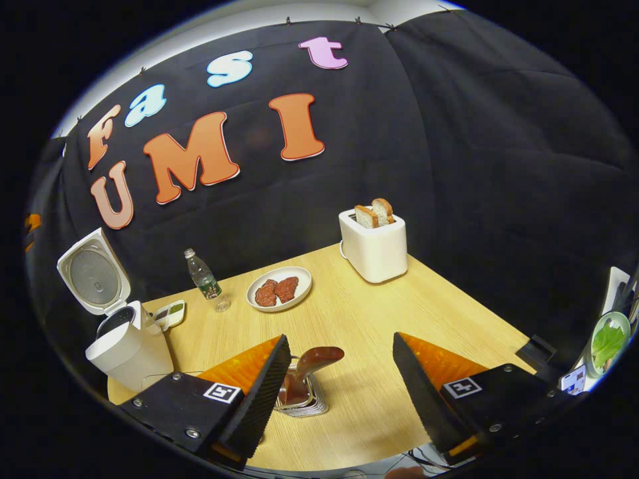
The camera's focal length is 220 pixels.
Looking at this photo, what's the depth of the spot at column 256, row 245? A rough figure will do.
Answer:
80 centimeters
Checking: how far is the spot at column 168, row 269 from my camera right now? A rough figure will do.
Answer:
74 centimeters
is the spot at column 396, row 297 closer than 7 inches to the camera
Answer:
No
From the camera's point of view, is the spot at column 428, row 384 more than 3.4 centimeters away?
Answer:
Yes
